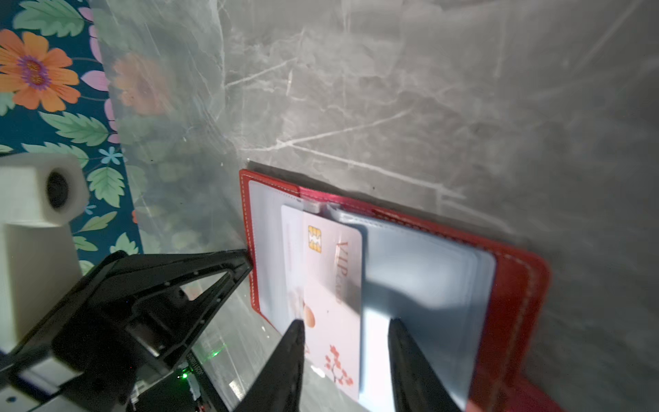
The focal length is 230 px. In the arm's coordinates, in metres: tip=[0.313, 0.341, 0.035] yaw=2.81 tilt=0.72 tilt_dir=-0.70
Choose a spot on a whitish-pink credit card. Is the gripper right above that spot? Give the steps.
Whitish-pink credit card: pixel (331, 285)
Spot straight below the gripper: (365, 308)
Gap right in the image ≈ -0.020 m
Gap up in the image ≈ 0.004 m
Image right, in the arm's axes = (cos(yaw), sin(yaw)) = (cos(2.81), sin(2.81)) = (-0.946, 0.326)
Image up, in the arm's axes = (-sin(yaw), cos(yaw)) = (-0.326, -0.946)
Move = gap right × image right + gap up × image up = -0.020 × (-0.946, 0.326) + 0.004 × (-0.326, -0.946) = (0.018, -0.010) m
Goal = tip + move = (0.313, 0.341) + (0.018, -0.010) = (0.331, 0.331) m
Distance to move = √(0.018² + (-0.010)²) = 0.021 m
Lined up (within 0.02 m)? 0.021 ≥ 0.02, so no
